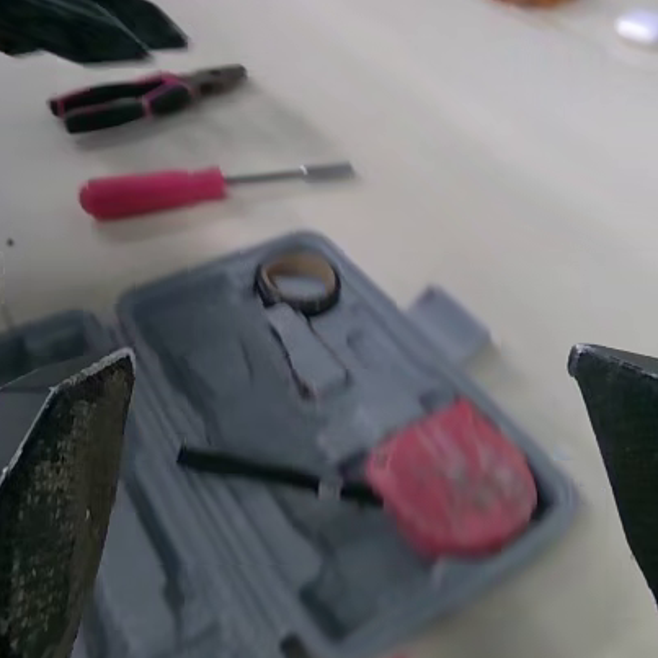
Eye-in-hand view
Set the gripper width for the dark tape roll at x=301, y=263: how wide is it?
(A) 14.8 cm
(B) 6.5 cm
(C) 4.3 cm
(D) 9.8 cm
C
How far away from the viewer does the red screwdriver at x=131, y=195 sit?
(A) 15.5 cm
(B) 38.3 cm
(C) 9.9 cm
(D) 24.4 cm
B
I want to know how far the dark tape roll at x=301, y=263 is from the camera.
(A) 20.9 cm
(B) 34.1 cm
B
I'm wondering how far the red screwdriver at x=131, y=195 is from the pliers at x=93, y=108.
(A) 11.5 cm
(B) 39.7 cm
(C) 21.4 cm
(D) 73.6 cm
A
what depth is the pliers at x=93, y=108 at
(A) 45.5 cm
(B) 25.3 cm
A
